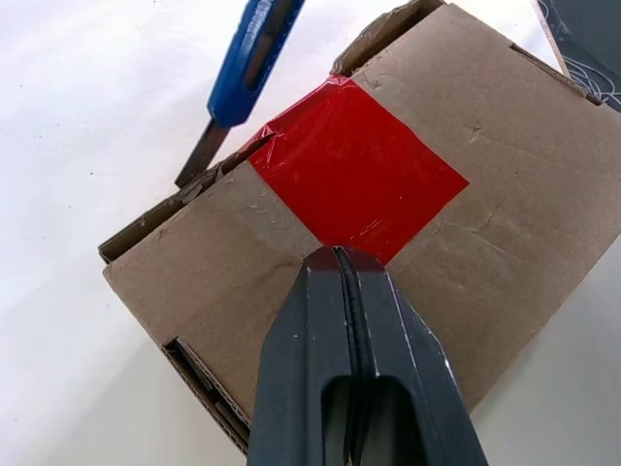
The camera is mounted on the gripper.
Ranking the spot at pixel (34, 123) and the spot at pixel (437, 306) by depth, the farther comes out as the spot at pixel (34, 123).
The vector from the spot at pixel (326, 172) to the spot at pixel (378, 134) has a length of 0.8 in.
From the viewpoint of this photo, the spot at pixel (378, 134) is 4.7 in away.
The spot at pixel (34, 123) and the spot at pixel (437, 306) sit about 7.6 in from each other.
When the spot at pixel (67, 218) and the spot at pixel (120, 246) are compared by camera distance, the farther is the spot at pixel (67, 218).
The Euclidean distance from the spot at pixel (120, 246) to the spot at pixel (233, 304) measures 1.5 in.
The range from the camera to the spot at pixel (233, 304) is 3.9 in.
